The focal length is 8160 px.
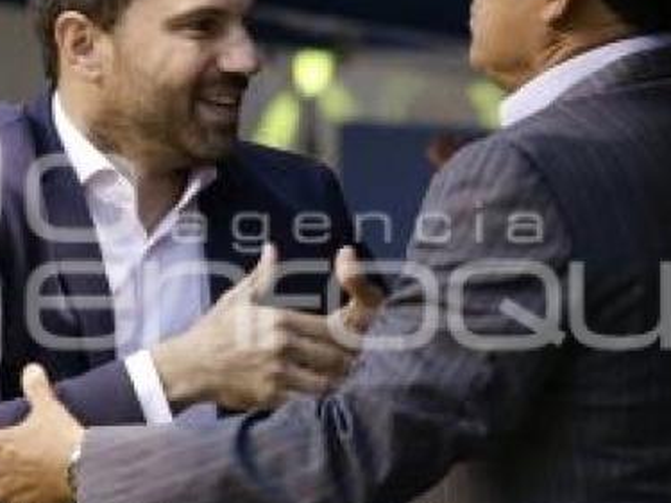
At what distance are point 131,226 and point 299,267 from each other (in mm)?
218

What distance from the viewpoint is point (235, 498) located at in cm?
814

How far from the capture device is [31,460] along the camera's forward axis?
8.44 m

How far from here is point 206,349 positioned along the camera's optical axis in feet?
27.8

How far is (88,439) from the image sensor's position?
8.35 metres

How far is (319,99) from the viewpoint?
63.4ft

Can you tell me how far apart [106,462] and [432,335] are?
45cm

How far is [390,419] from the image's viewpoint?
8.00m

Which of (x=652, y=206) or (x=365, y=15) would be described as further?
(x=365, y=15)

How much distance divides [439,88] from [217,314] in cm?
1050

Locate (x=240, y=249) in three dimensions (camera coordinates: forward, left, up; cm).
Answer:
(941, 11, 0)

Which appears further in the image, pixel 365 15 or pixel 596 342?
pixel 365 15

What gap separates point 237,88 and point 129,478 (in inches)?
43.3

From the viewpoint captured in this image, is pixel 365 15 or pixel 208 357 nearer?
pixel 208 357

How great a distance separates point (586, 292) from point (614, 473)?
7.3 inches

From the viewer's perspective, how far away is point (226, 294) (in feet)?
28.9

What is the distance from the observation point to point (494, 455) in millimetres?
8113

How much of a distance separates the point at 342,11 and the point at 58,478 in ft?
31.5

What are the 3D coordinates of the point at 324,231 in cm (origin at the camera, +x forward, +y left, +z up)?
(955, 1, 2)

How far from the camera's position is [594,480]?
802cm

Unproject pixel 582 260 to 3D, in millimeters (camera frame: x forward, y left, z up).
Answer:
(7992, -242, -9)
